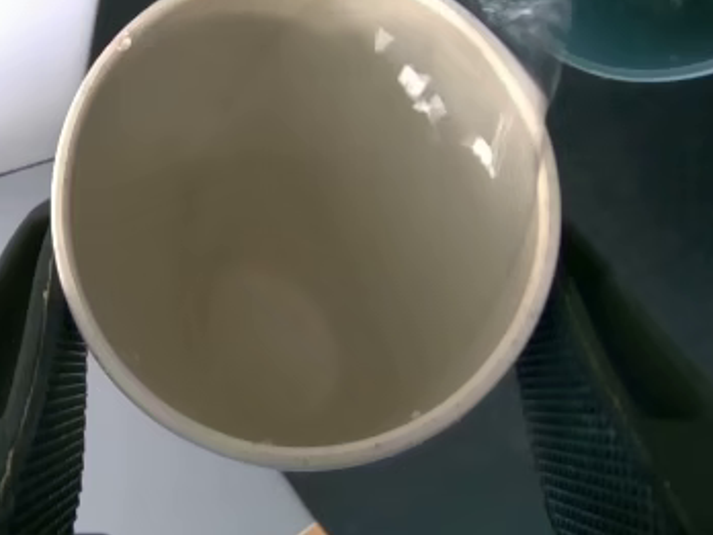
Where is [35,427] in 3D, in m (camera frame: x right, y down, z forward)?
(-0.038, 0.019, 0.074)

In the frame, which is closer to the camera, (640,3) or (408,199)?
(408,199)

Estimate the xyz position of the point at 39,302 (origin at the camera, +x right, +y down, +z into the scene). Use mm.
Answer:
(-44, 5, 87)

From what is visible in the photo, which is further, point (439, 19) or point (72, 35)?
point (72, 35)

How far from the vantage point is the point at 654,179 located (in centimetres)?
24.7

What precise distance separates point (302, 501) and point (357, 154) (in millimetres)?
422

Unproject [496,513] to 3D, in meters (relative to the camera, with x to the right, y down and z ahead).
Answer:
(0.069, 0.125, 0.359)

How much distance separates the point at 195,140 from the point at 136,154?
16 mm

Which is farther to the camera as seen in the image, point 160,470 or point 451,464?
point 160,470

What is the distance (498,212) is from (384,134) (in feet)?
0.091

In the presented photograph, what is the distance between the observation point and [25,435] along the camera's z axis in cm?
7.3

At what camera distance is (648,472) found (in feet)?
0.265

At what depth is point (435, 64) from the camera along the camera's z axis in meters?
0.107

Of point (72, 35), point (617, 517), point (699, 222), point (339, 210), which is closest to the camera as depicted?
point (617, 517)

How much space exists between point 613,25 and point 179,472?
0.423 metres

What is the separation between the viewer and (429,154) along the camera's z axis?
0.394 ft

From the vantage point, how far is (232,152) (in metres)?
0.128

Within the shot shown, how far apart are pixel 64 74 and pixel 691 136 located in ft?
1.442

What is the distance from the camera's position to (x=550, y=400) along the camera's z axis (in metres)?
0.104

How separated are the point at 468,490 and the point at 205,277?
0.271 meters

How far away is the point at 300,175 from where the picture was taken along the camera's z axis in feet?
0.445

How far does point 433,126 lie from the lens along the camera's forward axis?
0.116 metres

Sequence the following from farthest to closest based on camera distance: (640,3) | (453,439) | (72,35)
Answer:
(72,35) → (453,439) → (640,3)
